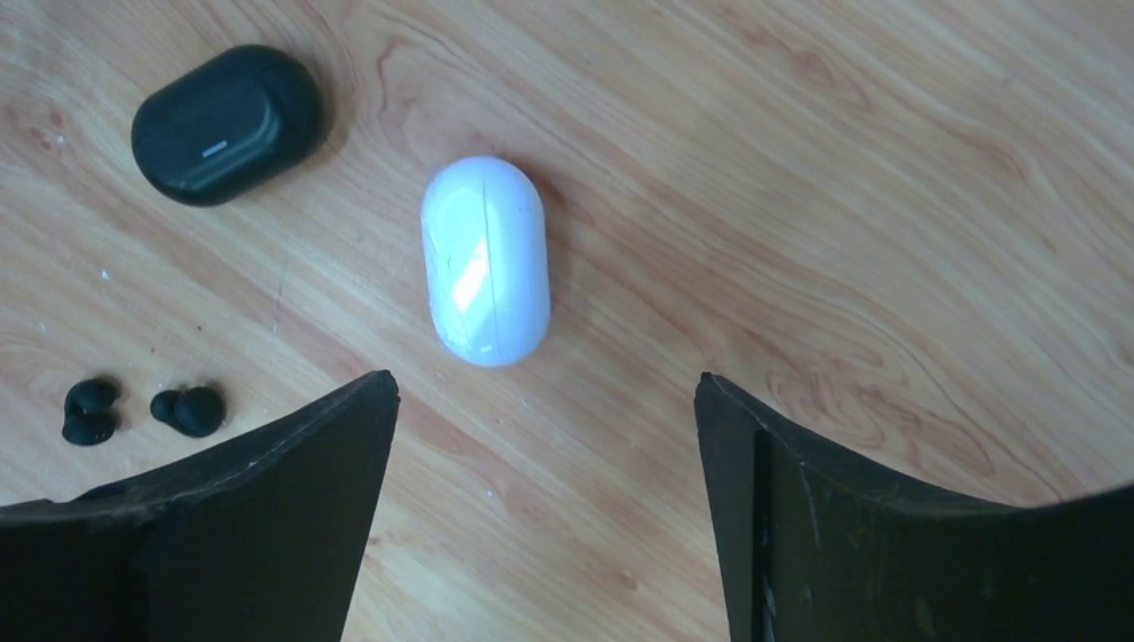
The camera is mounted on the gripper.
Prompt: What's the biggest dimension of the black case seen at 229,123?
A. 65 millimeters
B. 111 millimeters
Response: A. 65 millimeters

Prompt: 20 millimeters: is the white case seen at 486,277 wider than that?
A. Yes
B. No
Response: A. Yes

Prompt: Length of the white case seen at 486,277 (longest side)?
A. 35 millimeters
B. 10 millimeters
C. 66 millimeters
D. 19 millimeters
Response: C. 66 millimeters

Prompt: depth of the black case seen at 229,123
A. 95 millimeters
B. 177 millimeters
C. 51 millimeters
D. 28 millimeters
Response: B. 177 millimeters

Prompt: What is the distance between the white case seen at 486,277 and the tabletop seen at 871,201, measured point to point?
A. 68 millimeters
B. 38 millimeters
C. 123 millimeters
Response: C. 123 millimeters

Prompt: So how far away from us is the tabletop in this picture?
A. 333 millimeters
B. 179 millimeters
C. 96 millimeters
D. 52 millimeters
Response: B. 179 millimeters

